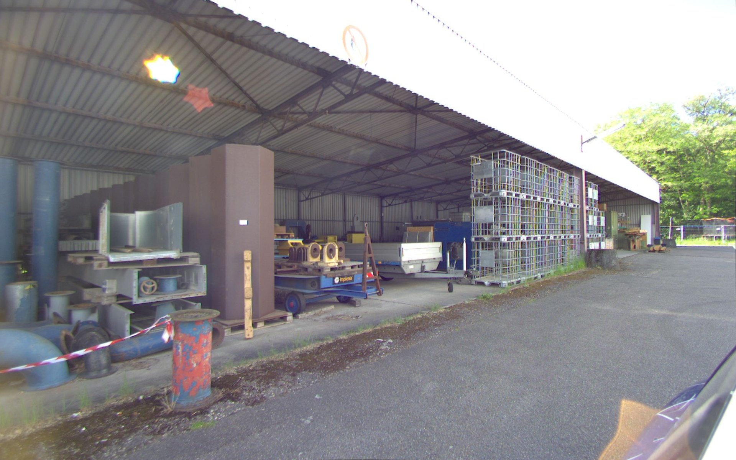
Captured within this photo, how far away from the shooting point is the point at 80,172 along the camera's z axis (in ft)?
49.3

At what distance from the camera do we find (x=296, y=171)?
18.9 m

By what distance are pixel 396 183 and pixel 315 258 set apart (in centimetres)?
1804

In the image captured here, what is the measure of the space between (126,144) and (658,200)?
41.5 metres

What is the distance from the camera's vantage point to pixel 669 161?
49214 mm

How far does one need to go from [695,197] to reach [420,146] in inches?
2068

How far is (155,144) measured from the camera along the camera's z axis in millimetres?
13679

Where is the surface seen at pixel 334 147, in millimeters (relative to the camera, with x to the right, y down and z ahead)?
(-1170, -3139, 15824)

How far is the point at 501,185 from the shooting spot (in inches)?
431

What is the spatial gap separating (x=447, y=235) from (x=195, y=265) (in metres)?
7.65

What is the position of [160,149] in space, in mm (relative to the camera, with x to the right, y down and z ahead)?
(-7547, -2734, 14180)

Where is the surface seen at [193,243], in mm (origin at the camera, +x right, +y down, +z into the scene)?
(-2843, 283, 6356)

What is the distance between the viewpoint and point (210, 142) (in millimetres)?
13927

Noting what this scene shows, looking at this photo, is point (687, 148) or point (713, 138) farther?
point (687, 148)

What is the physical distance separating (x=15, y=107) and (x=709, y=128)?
60.4m

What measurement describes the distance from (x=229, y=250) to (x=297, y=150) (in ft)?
35.0

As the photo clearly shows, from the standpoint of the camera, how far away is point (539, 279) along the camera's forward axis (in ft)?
35.9

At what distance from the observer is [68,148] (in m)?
13.3

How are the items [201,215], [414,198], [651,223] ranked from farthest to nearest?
[651,223] > [414,198] > [201,215]

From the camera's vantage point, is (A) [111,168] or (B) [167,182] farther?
(A) [111,168]

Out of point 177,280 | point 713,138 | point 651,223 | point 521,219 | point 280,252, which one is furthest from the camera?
point 713,138

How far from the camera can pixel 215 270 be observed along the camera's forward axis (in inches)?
228
